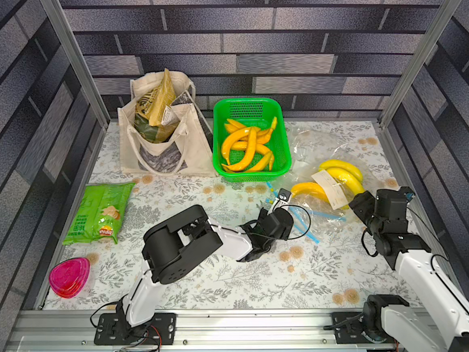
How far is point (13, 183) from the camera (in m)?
0.748
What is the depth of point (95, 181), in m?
1.047
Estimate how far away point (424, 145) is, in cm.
102.1
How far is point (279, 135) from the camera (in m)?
1.073
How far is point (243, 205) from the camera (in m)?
0.989
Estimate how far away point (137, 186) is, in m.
1.033
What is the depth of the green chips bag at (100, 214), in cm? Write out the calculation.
Physical size ≈ 14.7 cm
Edges: (77, 207), (122, 220)
Size in the image = √((122 − 77)² + (220 − 207)²) = 47 px
Focal length ≈ 290 px
Depth = focal length × physical size / size in the image = 290 × 14.7 / 47 = 90.7 cm
